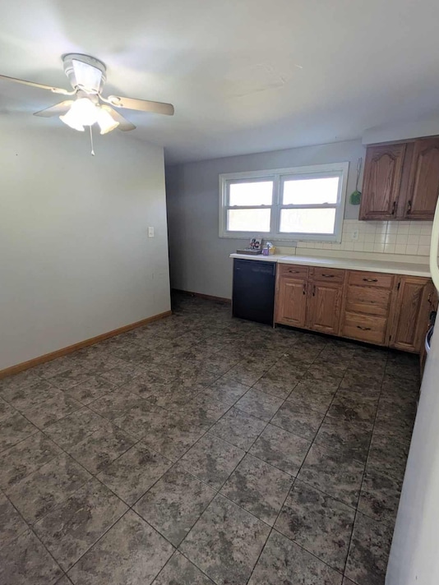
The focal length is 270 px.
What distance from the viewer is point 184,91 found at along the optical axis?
2.10 m

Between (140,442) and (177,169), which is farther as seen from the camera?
(177,169)

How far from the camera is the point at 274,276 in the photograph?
3.50m

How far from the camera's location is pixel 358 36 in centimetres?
144

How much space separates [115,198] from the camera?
3.17m

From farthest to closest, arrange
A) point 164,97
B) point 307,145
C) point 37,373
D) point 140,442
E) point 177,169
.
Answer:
1. point 177,169
2. point 307,145
3. point 37,373
4. point 164,97
5. point 140,442

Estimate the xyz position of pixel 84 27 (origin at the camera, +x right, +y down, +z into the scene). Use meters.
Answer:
(-0.72, -1.42, 1.42)

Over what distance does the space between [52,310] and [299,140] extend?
3.38m

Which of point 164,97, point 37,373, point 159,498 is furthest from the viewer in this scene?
point 37,373

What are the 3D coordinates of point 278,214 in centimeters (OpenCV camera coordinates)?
(85, -114, 392)

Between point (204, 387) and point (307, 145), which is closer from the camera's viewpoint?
point (204, 387)

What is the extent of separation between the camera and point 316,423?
2.00 m

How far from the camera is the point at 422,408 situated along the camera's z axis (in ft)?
3.08

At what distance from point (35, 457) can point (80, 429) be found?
0.91 feet

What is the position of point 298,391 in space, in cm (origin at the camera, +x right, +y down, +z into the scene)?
(67, 83, 235)

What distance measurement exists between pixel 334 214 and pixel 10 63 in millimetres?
3382

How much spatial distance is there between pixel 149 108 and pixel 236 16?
0.74 m

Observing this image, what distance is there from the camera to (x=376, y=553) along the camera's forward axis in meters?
1.24

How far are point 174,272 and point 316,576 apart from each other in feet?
15.3

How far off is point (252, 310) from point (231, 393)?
1.63 m

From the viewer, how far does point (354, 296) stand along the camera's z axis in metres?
2.99

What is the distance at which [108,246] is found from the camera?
126 inches

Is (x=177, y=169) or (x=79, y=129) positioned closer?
(x=79, y=129)
